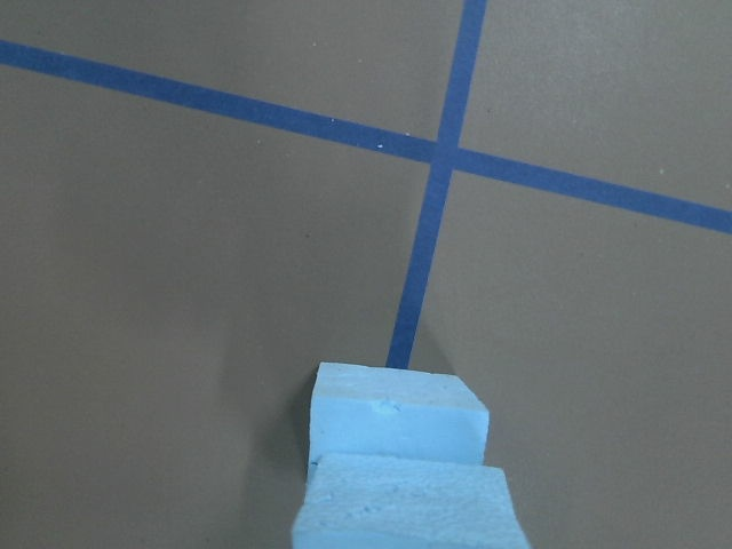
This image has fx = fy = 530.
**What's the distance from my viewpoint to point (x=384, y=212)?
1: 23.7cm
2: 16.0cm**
1

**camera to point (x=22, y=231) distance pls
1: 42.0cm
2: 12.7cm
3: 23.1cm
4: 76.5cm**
3

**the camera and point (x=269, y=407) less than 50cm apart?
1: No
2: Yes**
2

